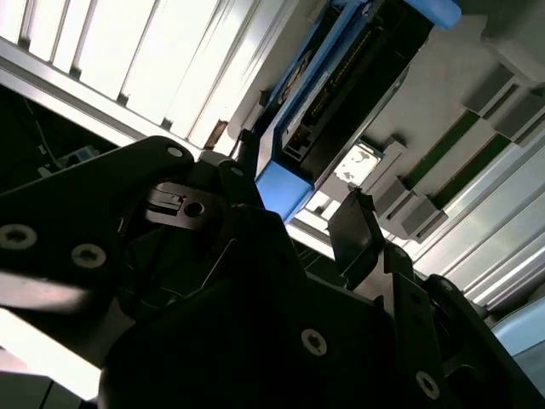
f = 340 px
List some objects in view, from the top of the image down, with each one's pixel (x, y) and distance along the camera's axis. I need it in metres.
light blue plastic part: [283, 192], 0.136 m
light blue plastic part: [524, 328], 0.348 m

